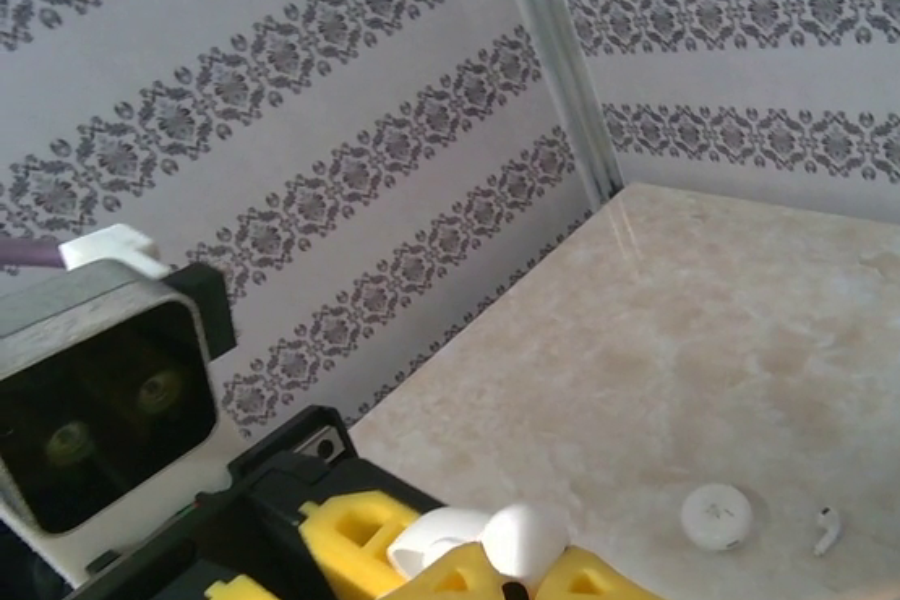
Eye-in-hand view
Holding the camera still, in which sideways direction must the loose earbud be moved to be centred in the image? -> left
Is a finger opening of 2.3 cm too small for the round white case at (715, 516)? (Y/N) -> Y
To move the loose earbud at (827, 527) onto the spot where the round white case at (715, 516) is, which way and how far in camera left/right, up/down and forward/back? (Unit: centimetres) Round it. -> left: 7 cm / up: 0 cm / forward: 2 cm
